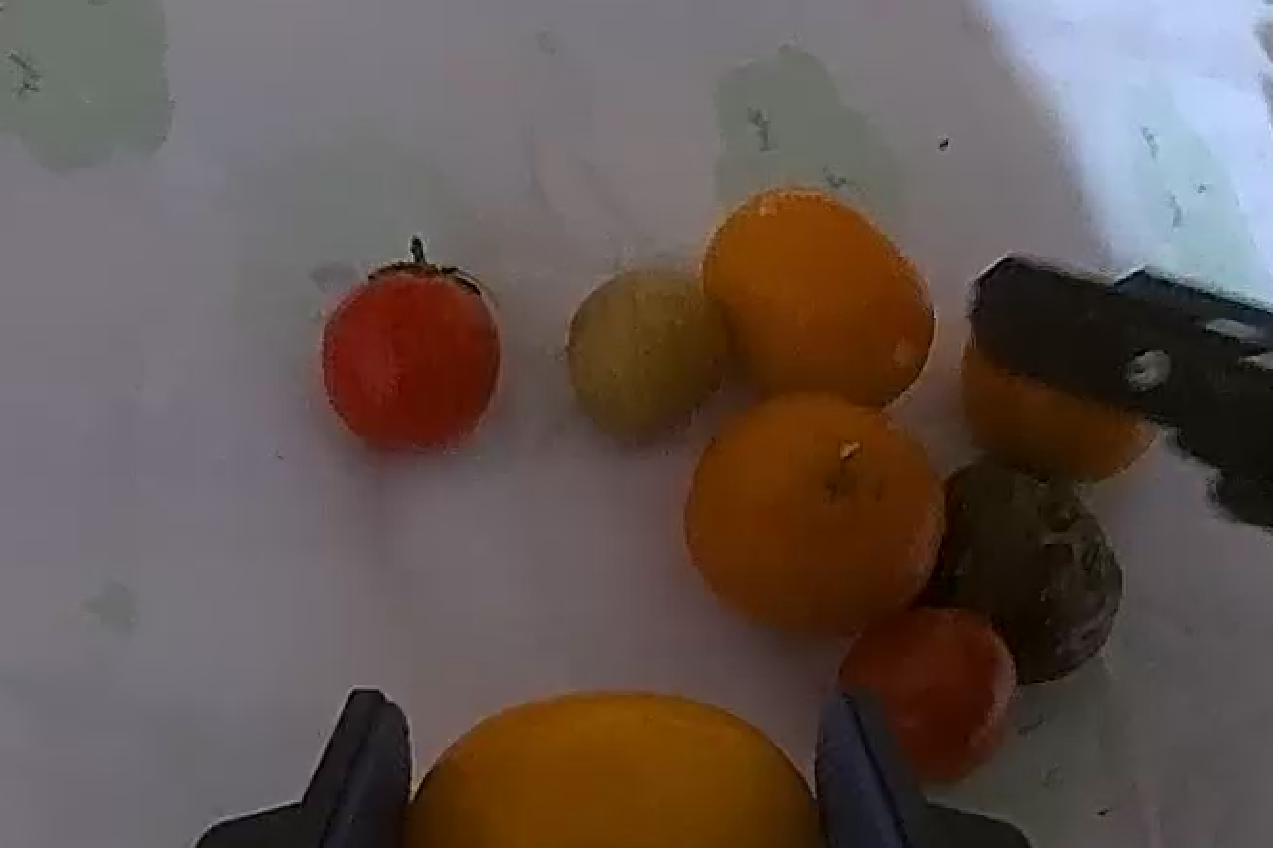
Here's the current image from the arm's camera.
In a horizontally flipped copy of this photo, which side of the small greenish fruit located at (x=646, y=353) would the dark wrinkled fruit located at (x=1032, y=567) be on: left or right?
left
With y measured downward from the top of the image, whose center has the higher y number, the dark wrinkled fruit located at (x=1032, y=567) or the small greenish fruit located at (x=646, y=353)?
the dark wrinkled fruit
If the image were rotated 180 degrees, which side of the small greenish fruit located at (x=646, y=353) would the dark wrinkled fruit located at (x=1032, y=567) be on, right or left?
left
